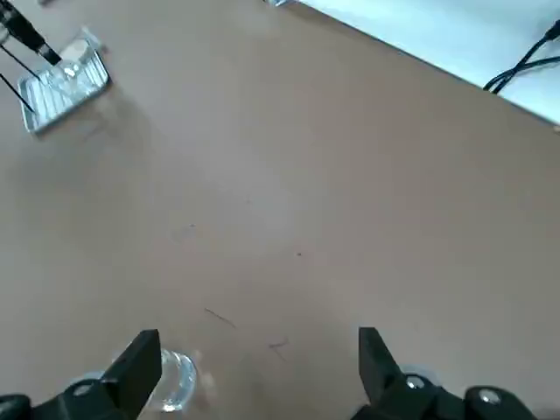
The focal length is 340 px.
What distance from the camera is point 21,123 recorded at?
73.5 centimetres

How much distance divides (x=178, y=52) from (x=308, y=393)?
2.138 feet

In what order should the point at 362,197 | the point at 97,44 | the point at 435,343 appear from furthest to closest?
the point at 97,44 > the point at 362,197 > the point at 435,343

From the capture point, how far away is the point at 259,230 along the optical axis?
416 millimetres

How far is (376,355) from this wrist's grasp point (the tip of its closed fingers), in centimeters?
5.9

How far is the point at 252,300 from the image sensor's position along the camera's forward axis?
14.71 inches

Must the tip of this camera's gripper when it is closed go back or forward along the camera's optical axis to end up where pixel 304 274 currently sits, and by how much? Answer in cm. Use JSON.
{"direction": "forward", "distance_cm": 21.4}

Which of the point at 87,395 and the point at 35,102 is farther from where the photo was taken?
the point at 35,102

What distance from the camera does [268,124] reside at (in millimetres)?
499

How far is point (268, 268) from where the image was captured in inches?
15.22

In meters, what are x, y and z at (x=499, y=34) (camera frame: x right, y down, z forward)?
(0.296, -0.240, 0.456)

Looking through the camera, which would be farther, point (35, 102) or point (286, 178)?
point (35, 102)

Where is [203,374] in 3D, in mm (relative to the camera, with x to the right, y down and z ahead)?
(-81, 169, 350)

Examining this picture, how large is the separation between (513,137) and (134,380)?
0.43 m

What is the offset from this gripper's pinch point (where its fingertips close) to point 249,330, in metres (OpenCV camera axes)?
(-0.025, 0.071, 0.203)

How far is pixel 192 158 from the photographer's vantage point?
20.26 inches

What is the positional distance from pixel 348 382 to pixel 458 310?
0.394ft

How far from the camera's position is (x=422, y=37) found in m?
0.50

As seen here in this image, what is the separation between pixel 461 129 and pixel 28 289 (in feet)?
2.04

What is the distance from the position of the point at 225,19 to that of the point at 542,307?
0.70 meters

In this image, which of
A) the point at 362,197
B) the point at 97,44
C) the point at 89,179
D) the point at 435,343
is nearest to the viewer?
the point at 435,343

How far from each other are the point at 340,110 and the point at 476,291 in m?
0.28

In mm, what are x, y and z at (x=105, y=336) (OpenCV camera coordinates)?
(-213, 152, 408)

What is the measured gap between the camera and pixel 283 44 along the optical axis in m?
0.58

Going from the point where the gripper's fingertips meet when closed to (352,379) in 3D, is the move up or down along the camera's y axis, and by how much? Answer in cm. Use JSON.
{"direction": "down", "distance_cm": 9.8}

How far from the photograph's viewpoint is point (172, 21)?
2.466ft

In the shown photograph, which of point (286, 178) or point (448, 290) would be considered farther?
point (286, 178)
